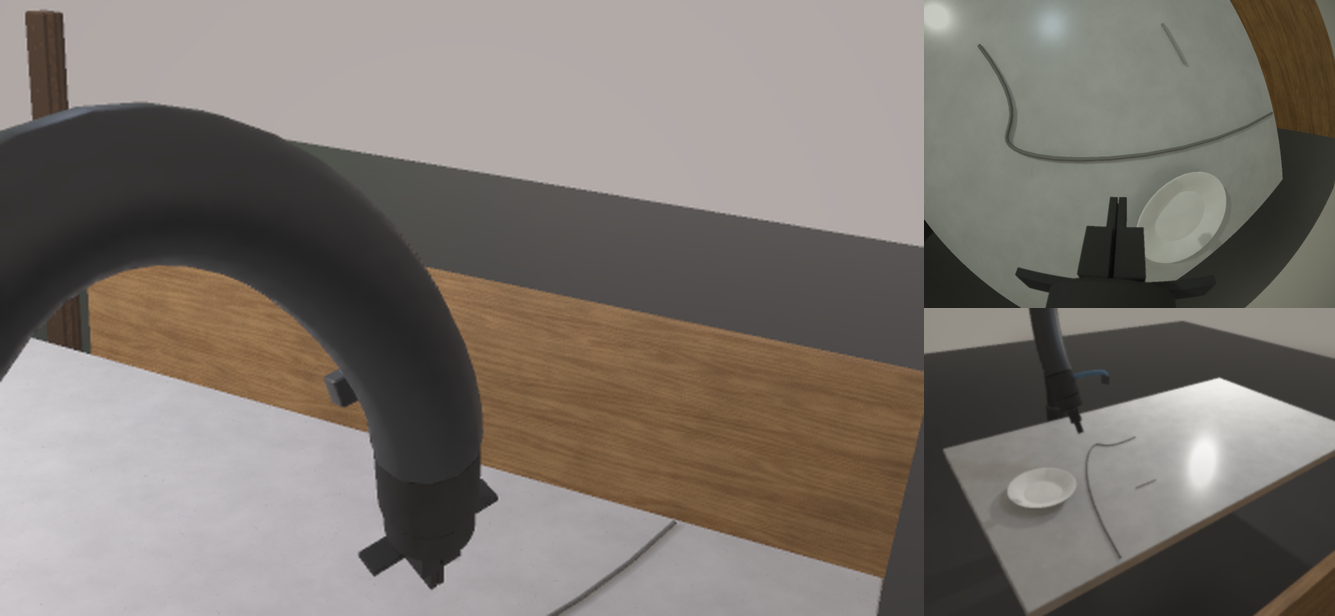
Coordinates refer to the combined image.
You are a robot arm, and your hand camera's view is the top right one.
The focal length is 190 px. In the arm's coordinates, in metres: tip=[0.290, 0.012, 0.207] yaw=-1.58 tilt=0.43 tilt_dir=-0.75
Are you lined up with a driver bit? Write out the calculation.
Driver bit: at (1173, 42)
Spot straight below the gripper: (1099, 167)
Offset right in the image ≈ 0.105 m
Offset up in the image ≈ 0.176 m
Image right, in the arm's axes = (cos(yaw), sin(yaw)) = (cos(-1.58), sin(-1.58)) = (-0.009, -1.000)
Image up, in the arm's axes = (-sin(yaw), cos(yaw)) = (1.000, -0.009)
Move = offset right × image right + offset up × image up = 0.105 × (-0.009, -1.000) + 0.176 × (1.000, -0.009) = (0.175, -0.107) m
New position = tip + move = (0.290, 0.012) + (0.175, -0.107) = (0.465, -0.095) m
Length of the move = √(0.175² + (-0.107)²) = 0.205 m
Lined up (within 0.02 m)? 0.205 ≥ 0.02, so no
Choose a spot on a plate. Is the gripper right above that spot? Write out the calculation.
Plate: at (1182, 217)
Spot straight below the gripper: (1099, 167)
Offset right in the image ≈ 0.134 m
Offset up in the image ≈ -0.101 m
Image right, in the arm's axes = (cos(yaw), sin(yaw)) = (cos(-1.58), sin(-1.58)) = (-0.009, -1.000)
Image up, in the arm's axes = (-sin(yaw), cos(yaw)) = (1.000, -0.009)
Move = offset right × image right + offset up × image up = 0.134 × (-0.009, -1.000) + (-0.101) × (1.000, -0.009) = (-0.102, -0.133) m
New position = tip + move = (0.290, 0.012) + (-0.102, -0.133) = (0.188, -0.121) m
Length of the move = √((-0.102)² + (-0.133)²) = 0.168 m
Lined up (within 0.02 m)? 0.168 ≥ 0.02, so no
